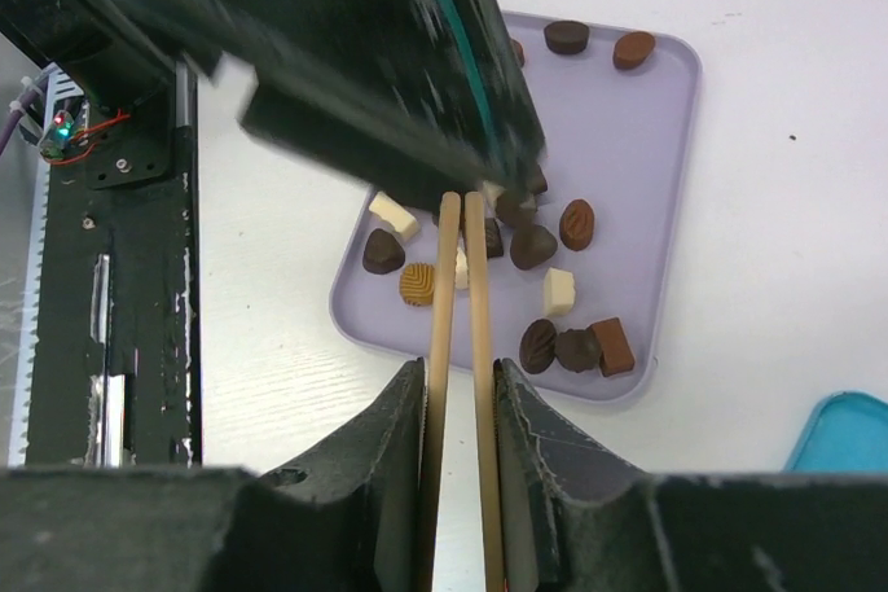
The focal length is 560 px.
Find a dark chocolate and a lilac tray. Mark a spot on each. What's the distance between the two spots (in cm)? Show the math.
Dark chocolate: at (533, 245), depth ~ 37.9 cm
Lilac tray: at (614, 115), depth ~ 43.0 cm
Difference in the image plane ~ 12.6 cm
Depth difference = 43.0 - 37.9 = 5.1 cm
Total distance = sqrt(difference in the image plane**2 + depth difference**2) = sqrt(12.6**2 + 5.1**2) = 13.6 cm
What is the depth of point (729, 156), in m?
0.414
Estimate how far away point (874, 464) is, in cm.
33.3
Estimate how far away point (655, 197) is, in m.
0.405
